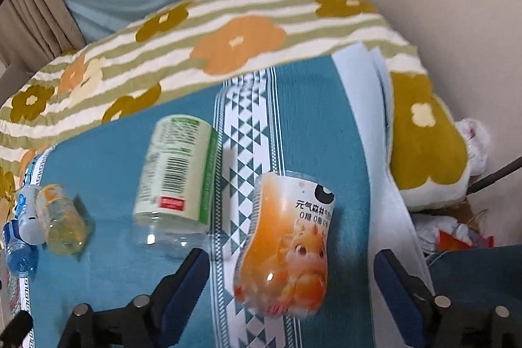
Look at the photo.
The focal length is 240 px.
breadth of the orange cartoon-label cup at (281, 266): 49mm
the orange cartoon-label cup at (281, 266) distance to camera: 124mm
